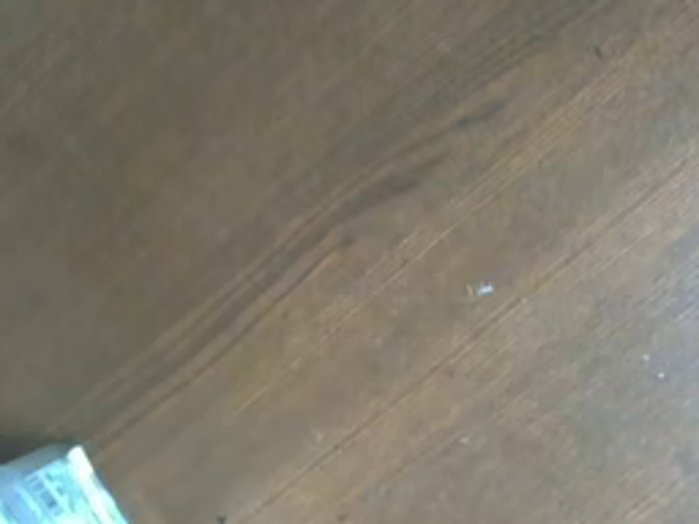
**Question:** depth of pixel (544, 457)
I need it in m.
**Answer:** 0.435 metres

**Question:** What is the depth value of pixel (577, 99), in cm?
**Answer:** 42.1 centimetres

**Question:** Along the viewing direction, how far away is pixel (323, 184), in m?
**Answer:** 0.442 metres

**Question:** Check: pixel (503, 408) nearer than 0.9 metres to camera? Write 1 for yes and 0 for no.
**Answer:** 1

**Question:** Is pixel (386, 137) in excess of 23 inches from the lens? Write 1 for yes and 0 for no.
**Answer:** 0

